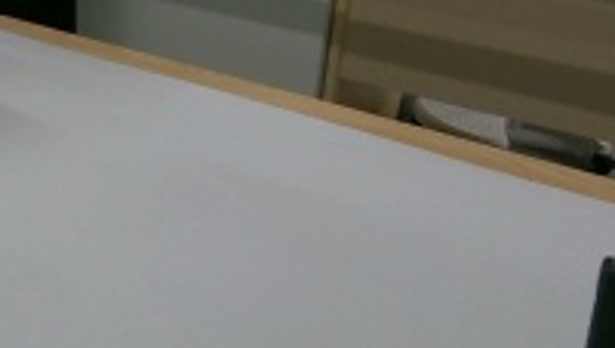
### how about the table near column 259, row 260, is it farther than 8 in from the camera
yes

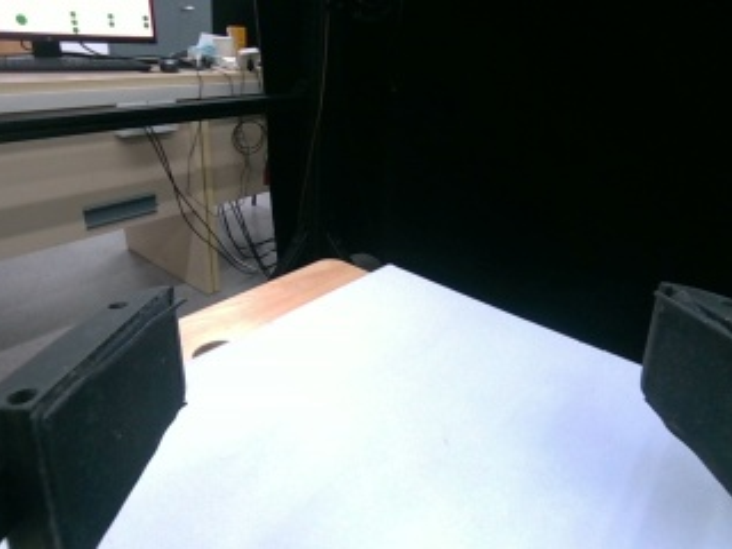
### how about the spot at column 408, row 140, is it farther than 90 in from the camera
no

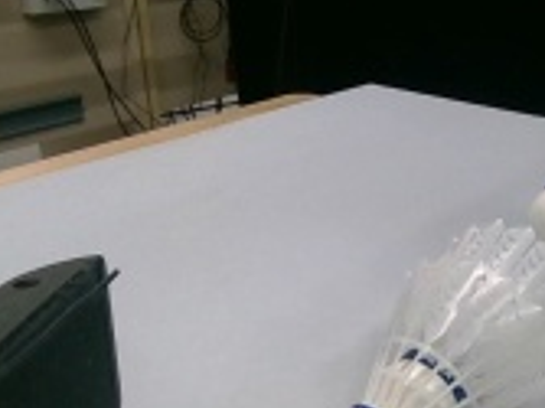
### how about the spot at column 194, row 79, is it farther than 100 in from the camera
no

